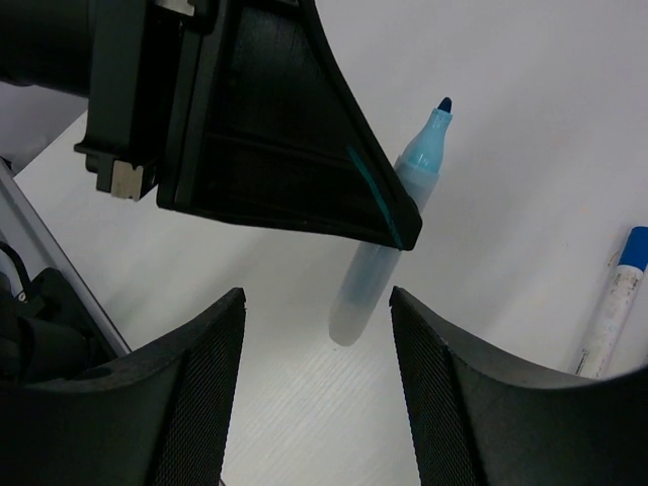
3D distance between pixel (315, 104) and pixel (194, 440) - 9 cm
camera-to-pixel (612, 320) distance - 25 cm
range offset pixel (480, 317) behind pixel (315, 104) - 16 cm
